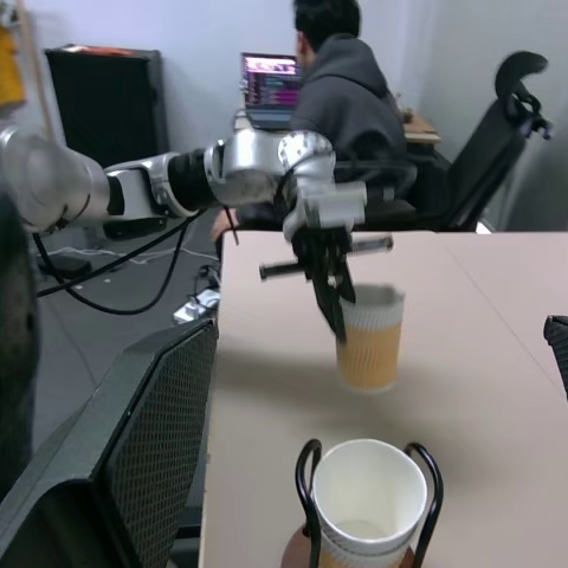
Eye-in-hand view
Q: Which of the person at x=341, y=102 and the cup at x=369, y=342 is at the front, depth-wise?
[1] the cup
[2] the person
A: [1] the cup
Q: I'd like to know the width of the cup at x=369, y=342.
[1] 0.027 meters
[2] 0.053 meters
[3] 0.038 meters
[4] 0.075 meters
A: [2] 0.053 meters
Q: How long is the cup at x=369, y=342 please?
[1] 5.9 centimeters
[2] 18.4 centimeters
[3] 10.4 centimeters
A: [3] 10.4 centimeters
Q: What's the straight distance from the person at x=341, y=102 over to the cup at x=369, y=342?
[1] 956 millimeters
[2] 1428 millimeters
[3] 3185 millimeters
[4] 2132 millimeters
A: [1] 956 millimeters
